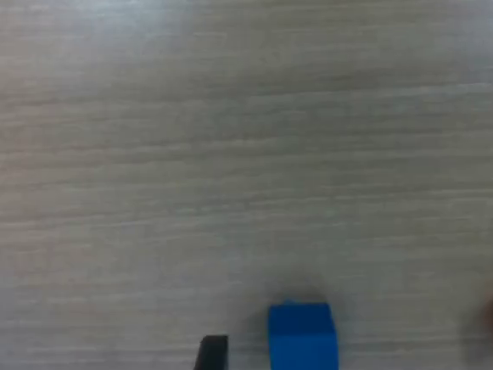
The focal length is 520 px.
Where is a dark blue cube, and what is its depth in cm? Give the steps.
Pixel: (301, 327)
Opposite edges: (268, 336), (336, 336)
Span in pixels = 336 − 268 = 68 px
Real span ≈ 2.5 cm
Depth = focal length × real span ÷ span in pixels = 520 × 2.5 ÷ 68 = 19.1 cm
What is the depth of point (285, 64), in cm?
20.0
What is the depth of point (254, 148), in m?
0.205
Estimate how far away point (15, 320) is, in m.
0.216
